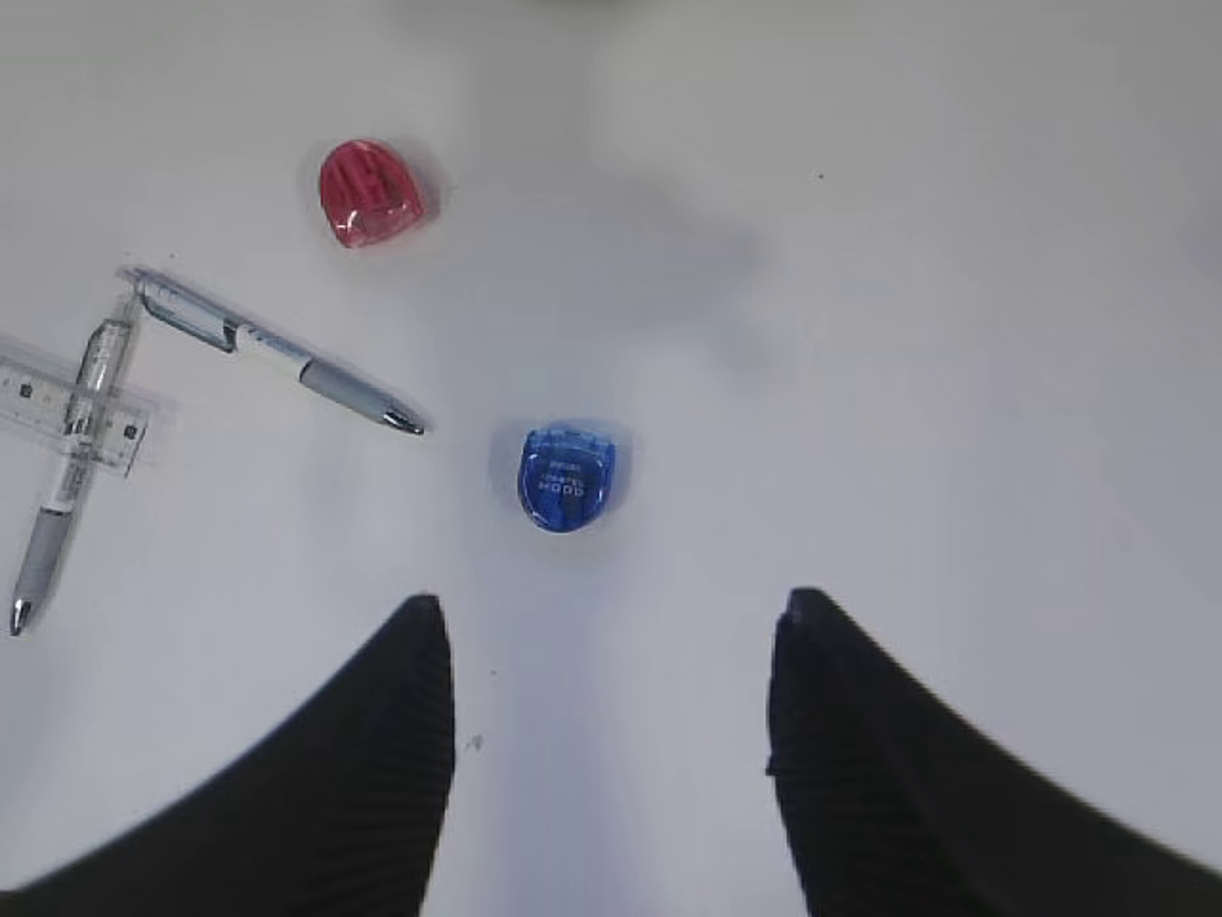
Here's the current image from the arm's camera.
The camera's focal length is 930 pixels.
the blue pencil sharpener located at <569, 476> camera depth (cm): 37.1
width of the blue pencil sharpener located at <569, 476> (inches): 1.6
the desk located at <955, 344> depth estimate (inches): 14.9
